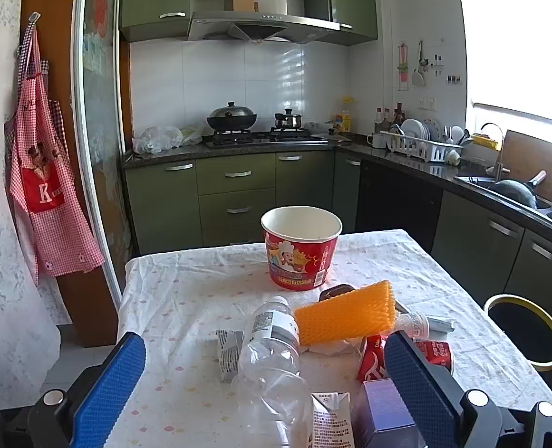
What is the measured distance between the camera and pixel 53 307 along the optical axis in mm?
968

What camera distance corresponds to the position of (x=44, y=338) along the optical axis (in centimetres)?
77.7

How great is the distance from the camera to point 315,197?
73.31 inches

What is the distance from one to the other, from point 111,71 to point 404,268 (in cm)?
167.2

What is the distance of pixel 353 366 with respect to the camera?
32.9 centimetres

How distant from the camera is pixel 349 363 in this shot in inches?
13.13

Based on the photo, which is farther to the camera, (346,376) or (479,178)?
(479,178)

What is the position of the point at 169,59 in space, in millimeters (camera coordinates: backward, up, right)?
(-1724, 1173, -712)

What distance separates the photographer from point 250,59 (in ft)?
6.247

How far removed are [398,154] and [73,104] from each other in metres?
1.578

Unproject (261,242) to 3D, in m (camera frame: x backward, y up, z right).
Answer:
(-1.844, -0.113, -0.090)

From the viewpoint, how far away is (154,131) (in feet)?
5.612

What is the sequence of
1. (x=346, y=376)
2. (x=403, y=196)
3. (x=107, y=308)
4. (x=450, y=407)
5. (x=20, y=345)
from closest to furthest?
(x=450, y=407)
(x=346, y=376)
(x=20, y=345)
(x=107, y=308)
(x=403, y=196)

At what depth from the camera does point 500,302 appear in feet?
1.658

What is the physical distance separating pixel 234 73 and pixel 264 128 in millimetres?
478

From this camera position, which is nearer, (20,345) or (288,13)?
(20,345)

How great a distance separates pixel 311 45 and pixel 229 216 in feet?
4.976

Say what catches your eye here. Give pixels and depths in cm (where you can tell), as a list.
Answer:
- clear plastic bottle (270, 370)
- red paper bucket (301, 249): 43.8 cm
- purple box (384, 411): 19.2 cm
- orange foam net (344, 313)
